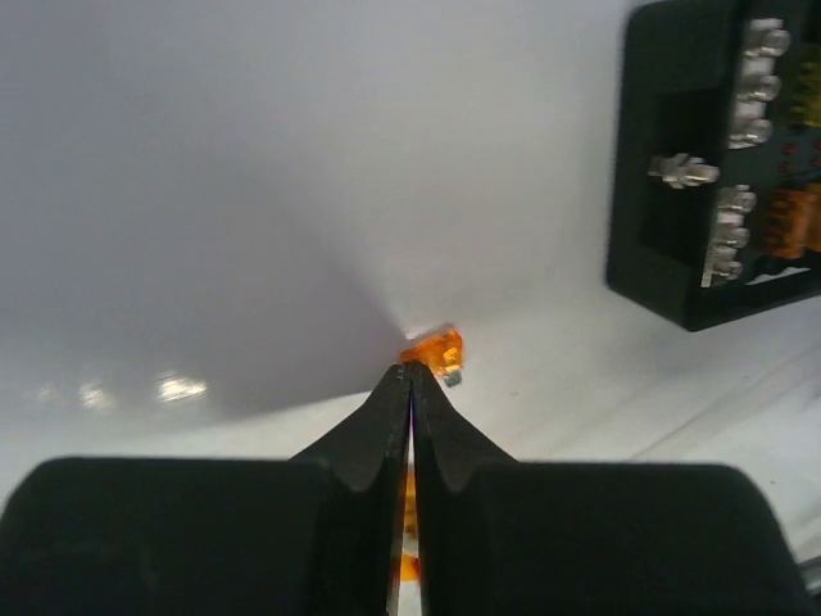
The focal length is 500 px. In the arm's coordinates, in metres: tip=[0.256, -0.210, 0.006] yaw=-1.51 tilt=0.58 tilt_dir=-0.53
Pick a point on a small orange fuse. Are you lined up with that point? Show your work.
Small orange fuse: pixel (438, 352)
Spot straight below the gripper: (387, 366)
Gap right in the picture ≈ 0.015 m
Gap up in the picture ≈ 0.003 m
Picture right, in the arm's axes = (cos(yaw), sin(yaw)) = (cos(-1.51), sin(-1.51)) = (0.061, -0.998)
Picture up, in the arm's axes = (-sin(yaw), cos(yaw)) = (0.998, 0.061)
Move = gap right · picture right + gap up · picture up = 0.015 · (0.061, -0.998) + 0.003 · (0.998, 0.061) = (0.004, -0.015) m
Goal = tip + move = (0.256, -0.210) + (0.004, -0.015) = (0.260, -0.225) m
Length of the move = √(0.004² + (-0.015)²) = 0.016 m
Lined up (within 0.02 m)? 0.016 < 0.02, so yes
